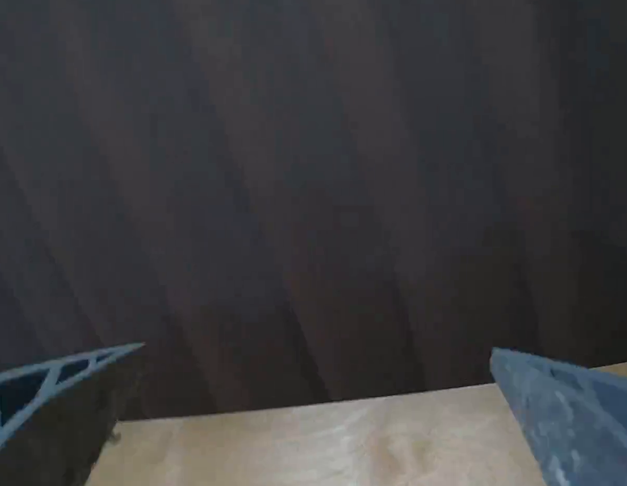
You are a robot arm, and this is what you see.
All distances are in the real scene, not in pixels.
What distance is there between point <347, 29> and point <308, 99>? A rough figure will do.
0.13 m

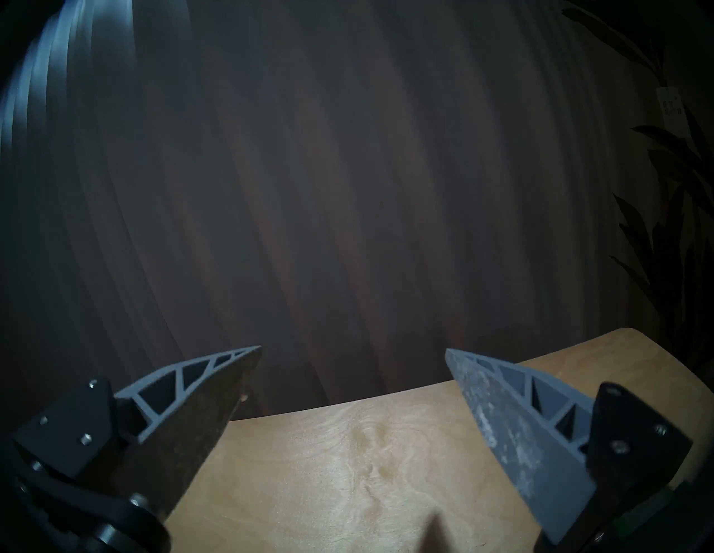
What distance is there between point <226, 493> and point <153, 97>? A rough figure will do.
1.08 m

